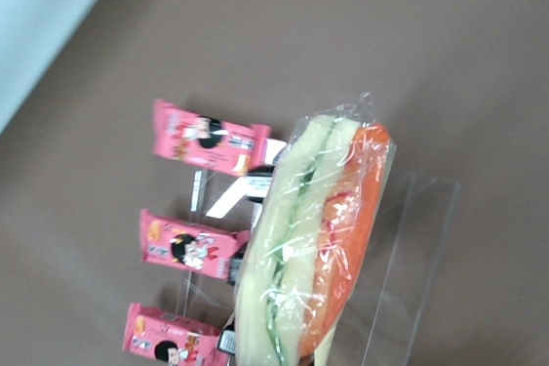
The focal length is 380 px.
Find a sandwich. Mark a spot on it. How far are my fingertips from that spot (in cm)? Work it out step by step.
Where the fingertips would meet: at (285, 361), depth ≈ 15.5 cm
Sandwich: at (311, 270), depth ≈ 14.8 cm
Forward = object depth - fingertip depth = 14.8 - 15.5 = -0.7 cm
Right of the fingertips ≈ 1.1 cm
Down from the fingertips ≈ -3.8 cm
Distance = sqrt(forward^2 + right^2 + down^2) = sqrt((-0.7)^2 + 1.1^2 + (-3.8)^2) = 4.0 cm
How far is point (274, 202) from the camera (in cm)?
15.9
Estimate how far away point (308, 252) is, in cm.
15.1
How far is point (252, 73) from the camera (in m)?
0.412
